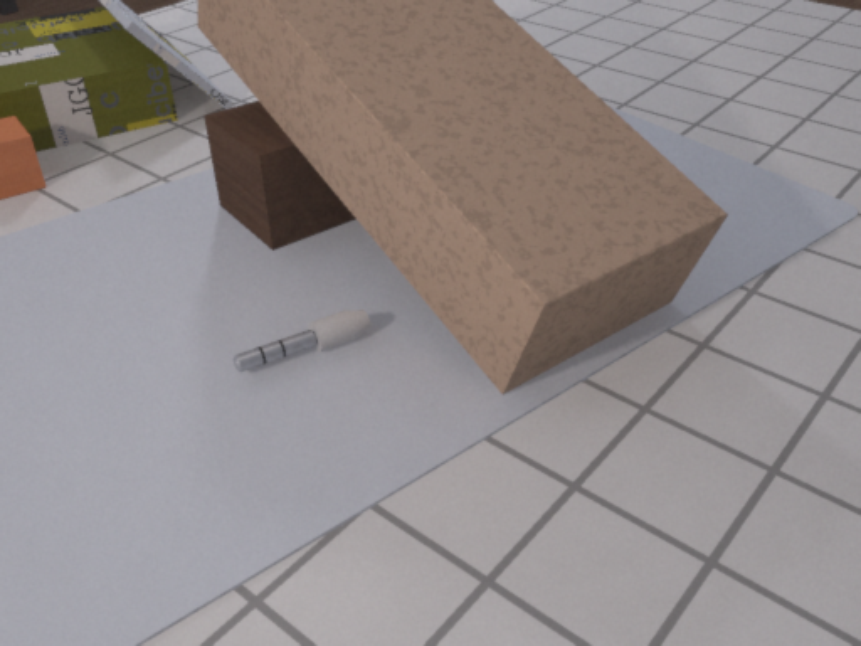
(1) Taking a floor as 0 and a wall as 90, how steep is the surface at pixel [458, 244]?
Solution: 90 degrees
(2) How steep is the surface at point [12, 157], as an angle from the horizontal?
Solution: 90 degrees
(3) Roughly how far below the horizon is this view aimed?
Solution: 37 degrees
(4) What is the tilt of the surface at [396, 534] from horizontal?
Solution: 0 degrees
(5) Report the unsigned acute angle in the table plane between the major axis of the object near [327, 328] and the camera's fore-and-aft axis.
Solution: 60 degrees
